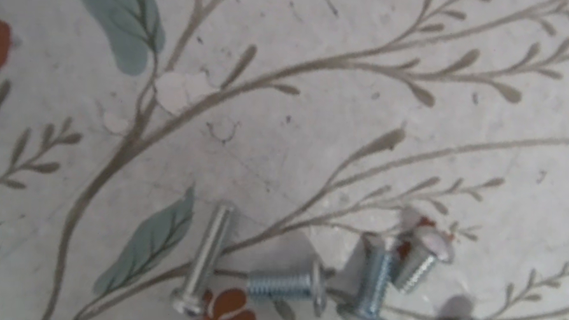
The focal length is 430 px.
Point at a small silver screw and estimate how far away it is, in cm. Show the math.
Pixel: (189, 294)
Edge pixels: (185, 314), (218, 203)
Size in the image = √((218 − 185)² + (314 − 203)²) = 116 px
True size ≈ 2.3 cm
Depth = focal length × true size ÷ size in the image = 430 × 2.3 ÷ 116 = 8.5 cm
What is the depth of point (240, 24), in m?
0.08
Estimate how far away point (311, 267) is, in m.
0.09
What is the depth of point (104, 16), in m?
0.08
